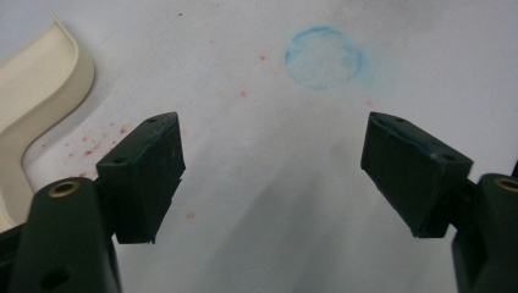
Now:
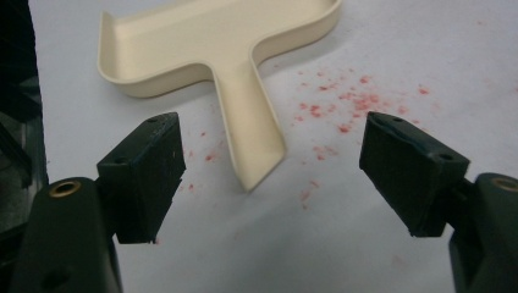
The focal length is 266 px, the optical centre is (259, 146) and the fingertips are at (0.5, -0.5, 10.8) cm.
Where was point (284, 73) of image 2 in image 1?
[52, 150]
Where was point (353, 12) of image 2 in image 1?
[111, 64]
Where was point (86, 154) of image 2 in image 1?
out of view
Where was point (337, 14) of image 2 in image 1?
[92, 71]
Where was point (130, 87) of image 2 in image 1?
out of view
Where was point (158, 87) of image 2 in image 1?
out of view
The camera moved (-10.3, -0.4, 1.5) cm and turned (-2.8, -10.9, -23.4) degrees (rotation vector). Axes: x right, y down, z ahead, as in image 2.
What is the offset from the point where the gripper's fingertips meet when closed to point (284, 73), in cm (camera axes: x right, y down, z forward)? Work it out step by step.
Same point in image 1: (52, 150)
Lens distortion: small
With the camera's turn undone = (52, 150) rotated by (2.8, 10.9, 23.4) degrees = (137, 73)
Shift in x = 137 − 284 = -147 px
Pixels from centre = 137 − 259 = -122 px
Depth = (focal length × move right − pixels from centre × move ahead) ÷ shift = (266 × (-10.3) − (-122) × 1.5) ÷ (-147) = (-2739.8 − (-183)) ÷ (-147) = -2556.8 ÷ (-147) = 17.4 cm
Right of the camera = (x − centre x) × depth ÷ focal length = (284 − 259) × 17.4 ÷ 266 = 1.6 cm
Down from the camera = (y − centre y) × depth ÷ focal length = (73 − 146) × 17.4 ÷ 266 = -4.8 cm
From the fingertips = (right, down, depth) − fingertips = (1.6, -4.8, 17.4) − (0.5, -0.5, 10.8) = (1.1, -4.3, 6.6) cm
Would the fingertips close on that exact spot? no
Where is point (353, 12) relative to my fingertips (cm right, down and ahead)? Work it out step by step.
Same point in image 1: (111, 64)
Lens distortion: small
With the camera's turn undone = (111, 64) rotated by (2.8, 10.9, 23.4) degrees = (212, 16)
Shift in x = 212 − 353 = -141 px
Pixels from centre = 212 − 259 = -47 px
Depth = (focal length × move right − pixels from centre × move ahead) ÷ shift = (266 × (-10.3) − (-47) × 1.5) ÷ (-141) = (-2739.8 − (-70.5)) ÷ (-141) = -2669.3 ÷ (-141) = 18.9 cm
Right of the camera = (x − centre x) × depth ÷ focal length = (353 − 259) × 18.9 ÷ 266 = 6.7 cm
Down from the camera = (y − centre y) × depth ÷ focal length = (12 − 146) × 18.9 ÷ 266 = -9.5 cm
From the fingertips = (right, down, depth) − fingertips = (6.7, -9.5, 18.9) − (0.5, -0.5, 10.8) = (6.2, -9.0, 8.1) cm
Would the fingertips close on that exact spot? no
